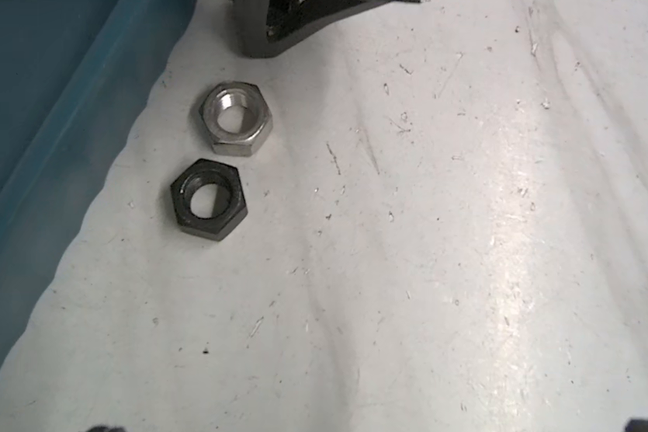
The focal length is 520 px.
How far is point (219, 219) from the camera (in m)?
0.178
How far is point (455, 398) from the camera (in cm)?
18.1
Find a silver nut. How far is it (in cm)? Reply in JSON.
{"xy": [239, 140], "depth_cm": 18.9}
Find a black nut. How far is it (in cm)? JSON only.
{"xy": [208, 172], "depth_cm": 18.2}
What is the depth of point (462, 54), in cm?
22.8
